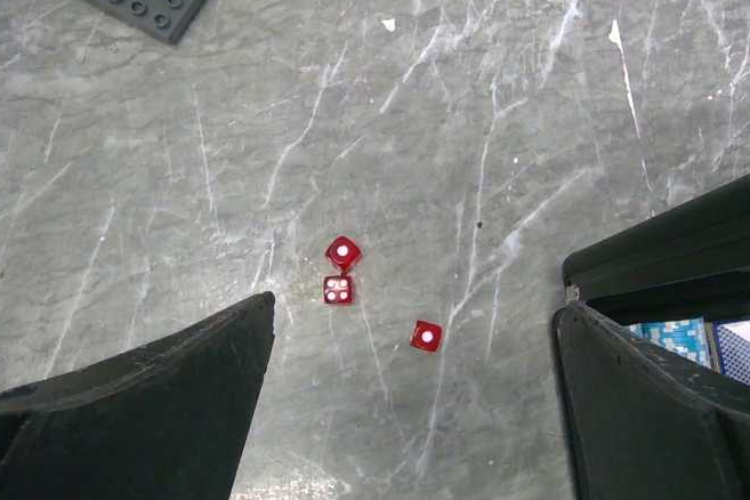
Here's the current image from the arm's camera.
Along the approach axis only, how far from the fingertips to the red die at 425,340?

That'd be 7.2 cm.

